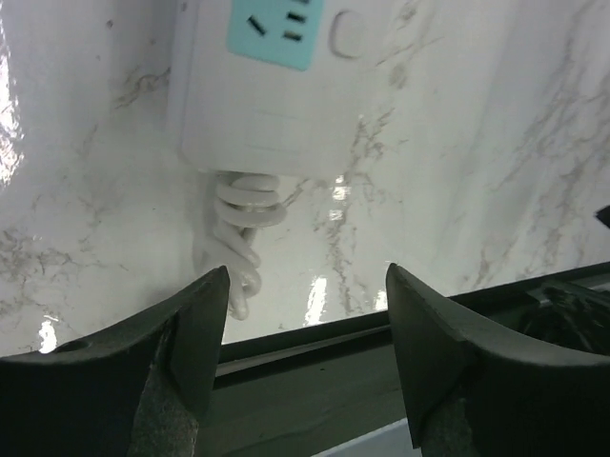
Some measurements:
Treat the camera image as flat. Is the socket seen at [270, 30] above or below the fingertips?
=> Above.
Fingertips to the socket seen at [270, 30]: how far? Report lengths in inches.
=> 3.6 inches.
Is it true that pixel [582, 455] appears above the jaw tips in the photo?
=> No.
